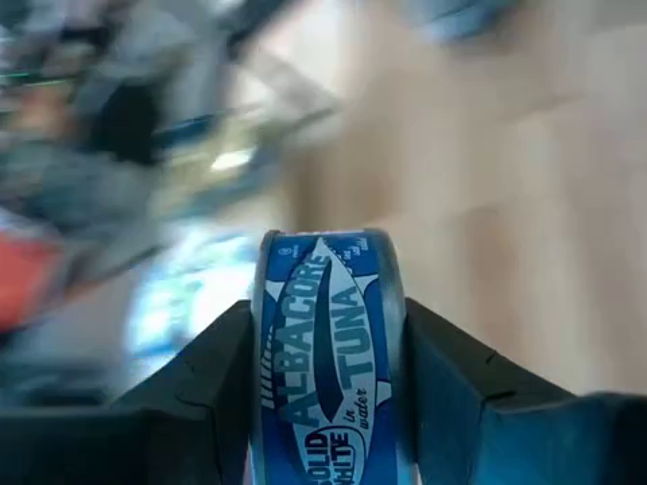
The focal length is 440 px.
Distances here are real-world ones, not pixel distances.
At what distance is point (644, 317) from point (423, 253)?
0.411ft

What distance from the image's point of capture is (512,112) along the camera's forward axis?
0.959 ft

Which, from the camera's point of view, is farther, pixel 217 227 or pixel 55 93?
pixel 55 93

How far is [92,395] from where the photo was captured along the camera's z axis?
2418 mm

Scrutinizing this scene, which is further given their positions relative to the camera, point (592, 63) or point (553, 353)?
point (592, 63)

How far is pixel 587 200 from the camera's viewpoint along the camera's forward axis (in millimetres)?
243

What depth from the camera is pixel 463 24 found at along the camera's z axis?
1.083 ft

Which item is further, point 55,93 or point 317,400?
point 55,93

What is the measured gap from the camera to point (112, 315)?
9.658 feet

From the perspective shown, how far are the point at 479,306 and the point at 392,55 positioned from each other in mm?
244

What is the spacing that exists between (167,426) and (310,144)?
418 millimetres

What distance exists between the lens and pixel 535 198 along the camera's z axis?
0.862 feet

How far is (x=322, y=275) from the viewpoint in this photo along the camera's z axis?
9.1cm

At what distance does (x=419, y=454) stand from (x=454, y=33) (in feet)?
1.09

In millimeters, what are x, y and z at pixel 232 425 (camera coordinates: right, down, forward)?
(-15, 30, 70)

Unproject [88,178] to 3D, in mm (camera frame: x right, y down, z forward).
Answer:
(-1812, -493, 3201)

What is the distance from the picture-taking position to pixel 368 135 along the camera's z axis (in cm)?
38.4
